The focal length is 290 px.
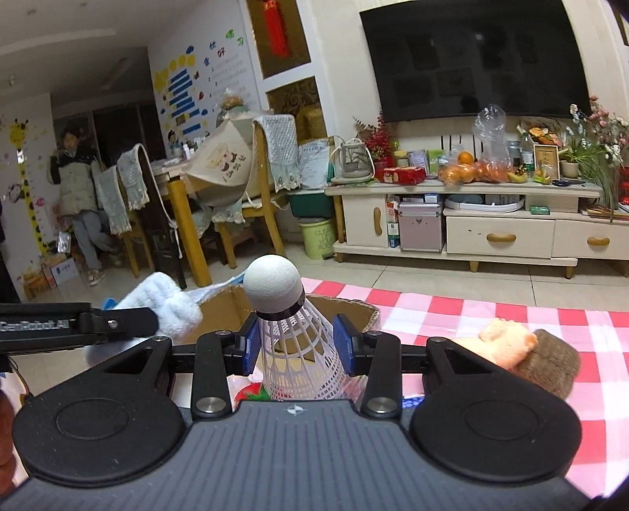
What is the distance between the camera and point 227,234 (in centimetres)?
175.9

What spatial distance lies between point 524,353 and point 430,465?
0.225 meters

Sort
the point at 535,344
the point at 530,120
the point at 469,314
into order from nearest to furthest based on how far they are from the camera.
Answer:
1. the point at 535,344
2. the point at 469,314
3. the point at 530,120

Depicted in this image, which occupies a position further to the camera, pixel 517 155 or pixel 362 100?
pixel 362 100

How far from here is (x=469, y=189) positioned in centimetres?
103.3

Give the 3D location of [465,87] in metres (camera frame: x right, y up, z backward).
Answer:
(0.773, 0.744, -1.050)

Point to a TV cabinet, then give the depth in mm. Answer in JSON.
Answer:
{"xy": [464, 220], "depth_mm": 1081}

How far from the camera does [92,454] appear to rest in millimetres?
33

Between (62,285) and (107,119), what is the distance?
249.7 cm

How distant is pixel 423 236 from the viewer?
121.2 centimetres

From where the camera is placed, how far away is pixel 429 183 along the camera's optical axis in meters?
1.159

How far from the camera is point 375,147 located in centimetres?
139.1

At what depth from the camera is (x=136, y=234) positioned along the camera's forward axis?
1739 mm

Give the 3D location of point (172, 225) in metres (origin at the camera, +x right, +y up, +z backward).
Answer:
(-0.703, 0.122, -1.505)

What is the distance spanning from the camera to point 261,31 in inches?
59.27

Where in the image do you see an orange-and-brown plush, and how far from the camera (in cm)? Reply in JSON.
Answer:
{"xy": [523, 352], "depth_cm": 17.9}

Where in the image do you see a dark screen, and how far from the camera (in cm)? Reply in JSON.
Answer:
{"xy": [480, 59], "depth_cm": 93.9}

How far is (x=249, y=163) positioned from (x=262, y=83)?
2.296 ft

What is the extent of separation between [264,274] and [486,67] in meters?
1.468

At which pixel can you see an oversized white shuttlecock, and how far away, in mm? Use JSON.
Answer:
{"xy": [293, 326], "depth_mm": 114}

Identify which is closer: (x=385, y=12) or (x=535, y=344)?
(x=535, y=344)
